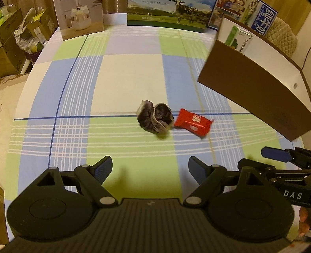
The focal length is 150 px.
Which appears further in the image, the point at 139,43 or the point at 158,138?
the point at 139,43

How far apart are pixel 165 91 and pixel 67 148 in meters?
0.216

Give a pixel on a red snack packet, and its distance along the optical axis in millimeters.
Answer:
(192,123), 244 millimeters

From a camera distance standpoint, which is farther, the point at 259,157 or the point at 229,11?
the point at 229,11

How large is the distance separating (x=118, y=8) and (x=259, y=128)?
0.612 m

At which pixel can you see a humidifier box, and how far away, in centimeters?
(79, 17), 28.6 centimeters

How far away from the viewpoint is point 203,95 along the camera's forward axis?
1.001 ft

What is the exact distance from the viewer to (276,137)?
0.289m

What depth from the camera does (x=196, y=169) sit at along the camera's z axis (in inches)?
4.86

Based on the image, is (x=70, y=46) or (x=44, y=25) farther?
(x=44, y=25)

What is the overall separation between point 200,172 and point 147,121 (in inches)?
5.39

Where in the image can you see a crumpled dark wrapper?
[154, 118]

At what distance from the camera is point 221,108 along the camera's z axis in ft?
0.974

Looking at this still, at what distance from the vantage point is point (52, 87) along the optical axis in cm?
26.0

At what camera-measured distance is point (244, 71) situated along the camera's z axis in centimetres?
23.3

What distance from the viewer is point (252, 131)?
28.5 centimetres

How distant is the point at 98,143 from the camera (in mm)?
230

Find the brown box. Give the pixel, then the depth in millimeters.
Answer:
[253, 92], 259 millimeters

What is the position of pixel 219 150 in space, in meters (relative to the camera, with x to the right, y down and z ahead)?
(0.119, 0.046, 0.254)

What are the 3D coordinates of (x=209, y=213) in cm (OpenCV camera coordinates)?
(2.3, 3.6, 5.1)

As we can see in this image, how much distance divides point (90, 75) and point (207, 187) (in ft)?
1.020
